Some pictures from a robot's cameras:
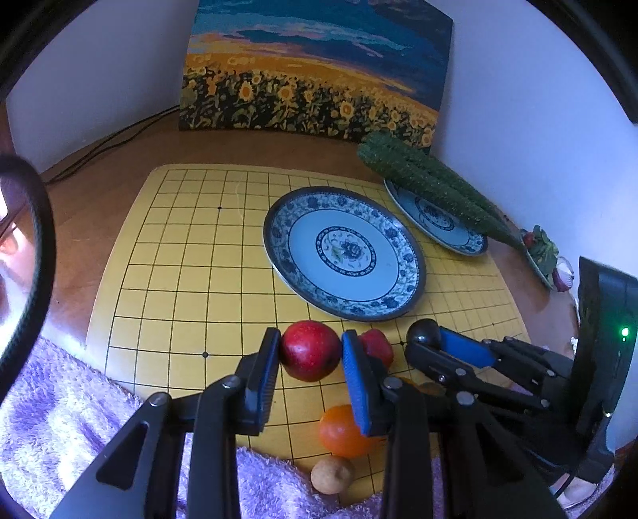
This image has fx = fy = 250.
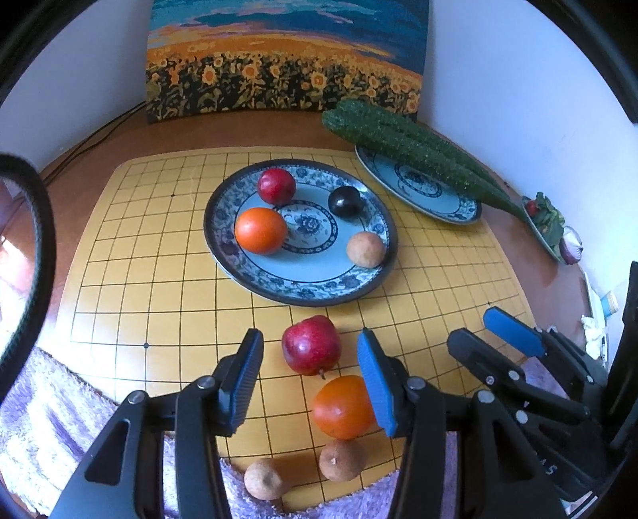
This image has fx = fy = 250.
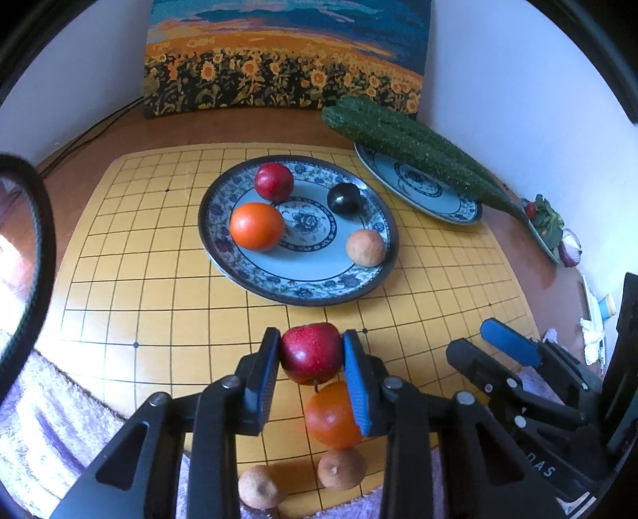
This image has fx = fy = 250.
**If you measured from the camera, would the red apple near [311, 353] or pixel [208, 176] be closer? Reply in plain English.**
From the camera's viewpoint, the closer of the red apple near [311, 353] and pixel [208, 176] is the red apple near [311, 353].

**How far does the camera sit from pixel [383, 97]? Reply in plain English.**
The image puts pixel [383, 97] at a depth of 13.6 in.

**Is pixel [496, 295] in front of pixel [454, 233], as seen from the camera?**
yes

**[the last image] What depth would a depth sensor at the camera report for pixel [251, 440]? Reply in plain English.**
Relative to the camera, pixel [251, 440] sits at a depth of 4.0 in.

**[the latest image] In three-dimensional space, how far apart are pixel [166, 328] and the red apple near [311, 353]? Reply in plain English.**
A straight line from pixel [166, 328] to the red apple near [311, 353] would be 3.4 in long.

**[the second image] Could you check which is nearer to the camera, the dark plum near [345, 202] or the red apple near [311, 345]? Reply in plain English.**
The nearer to the camera, of the dark plum near [345, 202] and the red apple near [311, 345], is the red apple.

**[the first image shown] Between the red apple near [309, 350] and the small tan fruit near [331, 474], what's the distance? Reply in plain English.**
Measured point to point, the red apple near [309, 350] and the small tan fruit near [331, 474] are 2.8 in apart.

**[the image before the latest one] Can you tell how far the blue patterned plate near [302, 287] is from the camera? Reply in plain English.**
The scene depth at the blue patterned plate near [302, 287] is 6.2 in.

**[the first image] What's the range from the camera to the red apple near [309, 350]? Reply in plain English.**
The depth of the red apple near [309, 350] is 4.2 in.

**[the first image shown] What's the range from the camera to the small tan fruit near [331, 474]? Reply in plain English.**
By my estimate, the small tan fruit near [331, 474] is 3.7 in from the camera.

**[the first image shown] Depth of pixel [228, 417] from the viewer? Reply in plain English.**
Along the camera's viewing axis, pixel [228, 417] is 2.5 in out.

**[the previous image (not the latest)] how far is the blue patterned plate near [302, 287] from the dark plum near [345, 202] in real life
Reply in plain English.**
Straight-line distance, the dark plum near [345, 202] to the blue patterned plate near [302, 287]: 3.0 in.

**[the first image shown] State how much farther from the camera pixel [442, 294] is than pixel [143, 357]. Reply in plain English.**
From the camera, pixel [442, 294] is more distant than pixel [143, 357] by 3.8 in.

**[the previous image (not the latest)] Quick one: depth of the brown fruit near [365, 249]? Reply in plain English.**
The brown fruit near [365, 249] sits 6.2 in from the camera.

